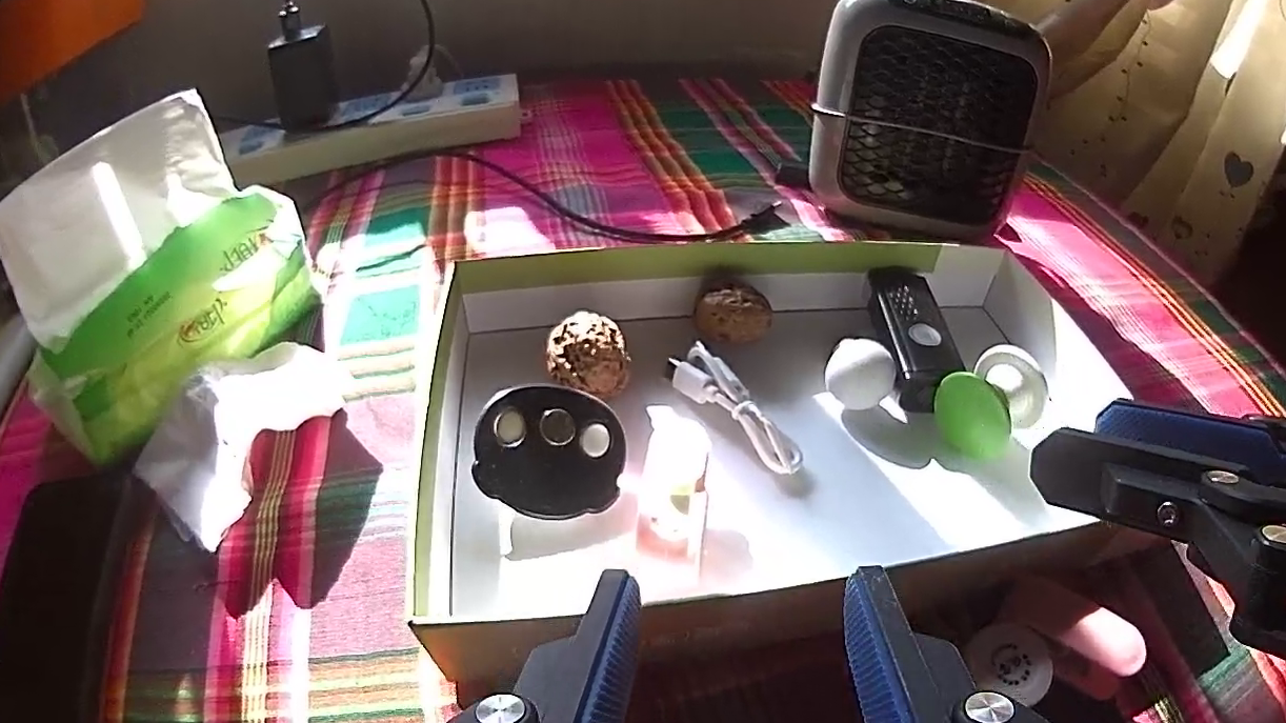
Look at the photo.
Prompt: If columns are counted from the image's right edge, is the black disc's column number minus the black remote's positive or negative?
(A) negative (B) positive
Response: (B) positive

Prompt: Suppose a cable pulls the white ball and the power strip toward the lens at the same speed. Does the white ball arrive first?
(A) yes (B) no
Response: (A) yes

Prompt: Before grasping, the arm should get the green-and-white spool into the image centre. Should the camera yaw right or left?
(A) left (B) right
Response: (B) right

Prompt: Which way does the white ball slide in the picture if it's pulled away from the black disc, right or left?
(A) left (B) right
Response: (B) right

Prompt: With view-space z negative in front of the camera, would the black disc or the power strip have a z of smaller magnitude? Select the black disc or the power strip.
(A) the black disc (B) the power strip
Response: (A) the black disc

Prompt: In top-left-origin pixel coordinates, would checking whether the y of the grey mini heater is below the y of the green-and-white spool numerically return true?
(A) yes (B) no
Response: (A) yes

